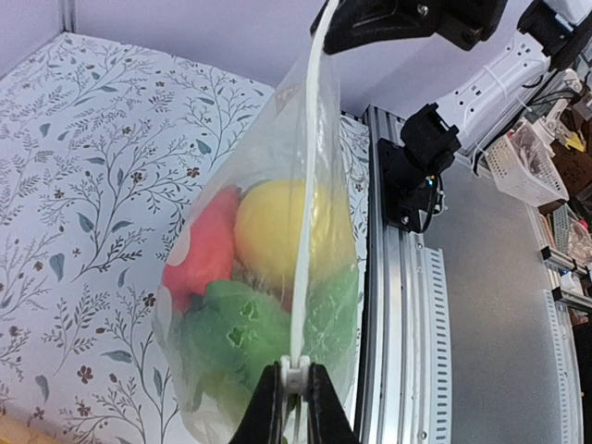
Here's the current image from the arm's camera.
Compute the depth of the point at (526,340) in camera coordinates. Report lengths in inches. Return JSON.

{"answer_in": 17.2}

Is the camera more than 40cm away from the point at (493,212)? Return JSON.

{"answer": true}

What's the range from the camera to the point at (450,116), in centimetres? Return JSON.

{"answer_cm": 38.9}

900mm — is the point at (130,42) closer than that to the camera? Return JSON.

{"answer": true}

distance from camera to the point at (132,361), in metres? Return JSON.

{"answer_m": 0.258}

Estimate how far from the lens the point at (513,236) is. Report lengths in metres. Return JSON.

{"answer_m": 0.588}

